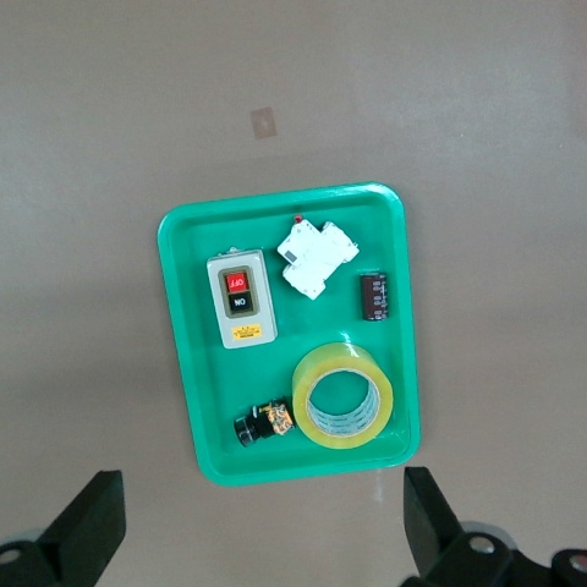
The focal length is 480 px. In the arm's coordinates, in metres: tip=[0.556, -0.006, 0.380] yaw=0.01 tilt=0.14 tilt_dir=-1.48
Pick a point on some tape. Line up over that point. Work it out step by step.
Tape: pixel (334, 431)
Spot straight below the gripper: (282, 277)
Offset right in the image: about 0.054 m
Offset up in the image: about -0.170 m
Image right, in the arm's axes = (cos(yaw), sin(yaw)) = (cos(0.01), sin(0.01)) = (1.000, 0.010)
Image up, in the arm's axes = (-sin(yaw), cos(yaw)) = (-0.010, 1.000)
Move = offset right * image right + offset up * image up = 0.054 * (1.000, 0.010) + (-0.170) * (-0.010, 1.000) = (0.056, -0.169) m
New position = tip + move = (0.556, -0.006) + (0.056, -0.169) = (0.612, -0.175) m
Length of the move = sqrt(0.056^2 + (-0.169)^2) = 0.178 m
Already lined up (within 0.02 m)? 0.178 >= 0.02, so no
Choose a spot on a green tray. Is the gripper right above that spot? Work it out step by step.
Green tray: pixel (225, 382)
Spot straight below the gripper: (282, 277)
Offset right in the image: about -0.072 m
Offset up in the image: about -0.124 m
Image right, in the arm's axes = (cos(yaw), sin(yaw)) = (cos(0.01), sin(0.01)) = (1.000, 0.010)
Image up, in the arm's axes = (-sin(yaw), cos(yaw)) = (-0.010, 1.000)
Move = offset right * image right + offset up * image up = -0.072 * (1.000, 0.010) + (-0.124) * (-0.010, 1.000) = (-0.071, -0.125) m
New position = tip + move = (0.556, -0.006) + (-0.071, -0.125) = (0.485, -0.131) m
Length of the move = sqrt((-0.071)^2 + (-0.125)^2) = 0.144 m
Lined up (within 0.02 m)? 0.144 >= 0.02, so no
